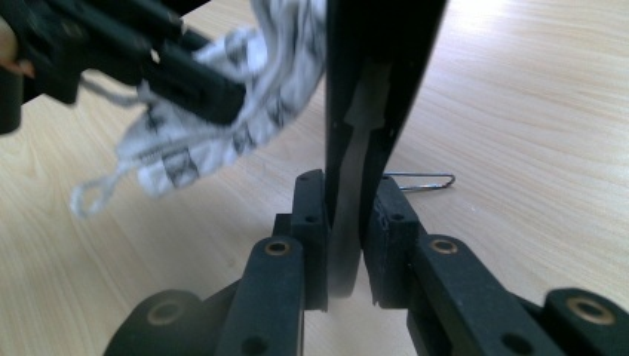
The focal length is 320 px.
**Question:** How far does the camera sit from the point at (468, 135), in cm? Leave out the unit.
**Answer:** 24.6

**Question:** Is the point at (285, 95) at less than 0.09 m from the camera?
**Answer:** No.

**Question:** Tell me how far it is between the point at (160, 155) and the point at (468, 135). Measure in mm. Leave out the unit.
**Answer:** 213

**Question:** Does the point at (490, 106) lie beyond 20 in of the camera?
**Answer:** No.

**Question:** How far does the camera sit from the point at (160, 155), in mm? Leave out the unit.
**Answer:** 158

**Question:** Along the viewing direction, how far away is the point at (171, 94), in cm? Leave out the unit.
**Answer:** 14.1

